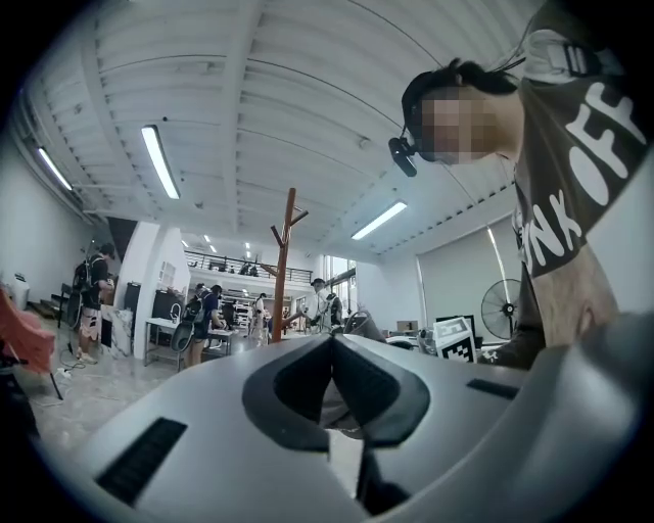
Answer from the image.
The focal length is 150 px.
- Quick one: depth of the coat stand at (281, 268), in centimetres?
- roughly 55.8 centimetres
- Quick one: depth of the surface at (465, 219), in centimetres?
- roughly 242.1 centimetres
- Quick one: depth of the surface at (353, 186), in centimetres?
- roughly 213.9 centimetres
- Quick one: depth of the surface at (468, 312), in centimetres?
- roughly 234.3 centimetres
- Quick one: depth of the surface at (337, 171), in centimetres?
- roughly 188.4 centimetres
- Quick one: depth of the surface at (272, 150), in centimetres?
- roughly 155.9 centimetres
